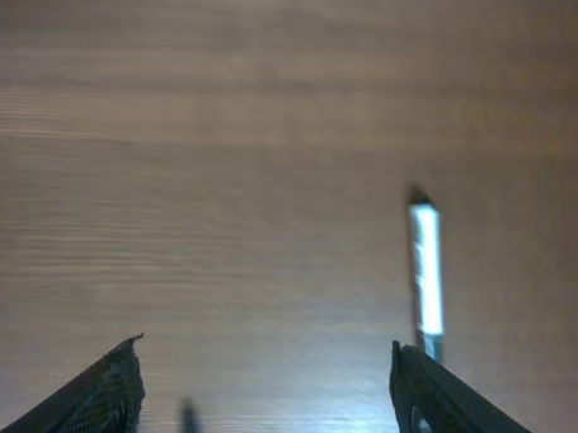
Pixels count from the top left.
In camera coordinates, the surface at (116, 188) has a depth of 292 mm.
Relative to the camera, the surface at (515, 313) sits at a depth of 340 mm.
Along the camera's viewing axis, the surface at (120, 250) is 291 mm out.
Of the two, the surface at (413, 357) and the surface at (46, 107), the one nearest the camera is the surface at (413, 357).
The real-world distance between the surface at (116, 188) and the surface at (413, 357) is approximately 260 mm.
